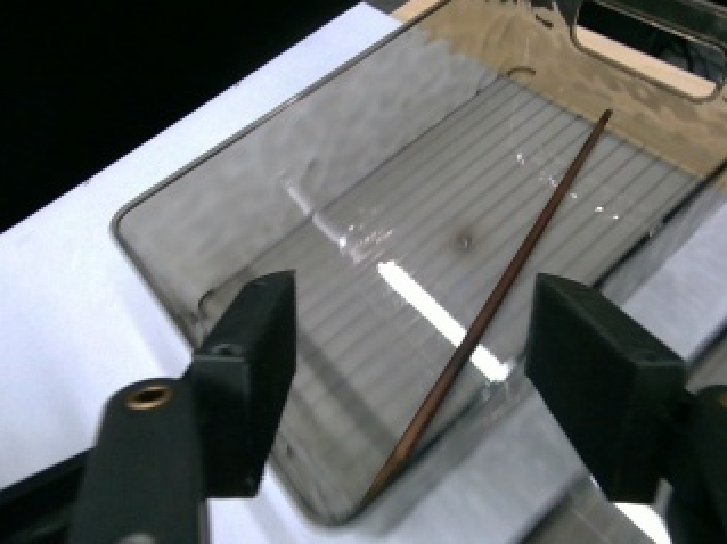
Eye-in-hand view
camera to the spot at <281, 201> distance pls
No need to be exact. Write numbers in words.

Ten inches.

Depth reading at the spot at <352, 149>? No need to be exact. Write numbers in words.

Eleven inches.

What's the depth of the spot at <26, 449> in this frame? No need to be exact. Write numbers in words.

Nine inches.

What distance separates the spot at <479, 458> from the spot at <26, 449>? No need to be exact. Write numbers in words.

Nine inches.

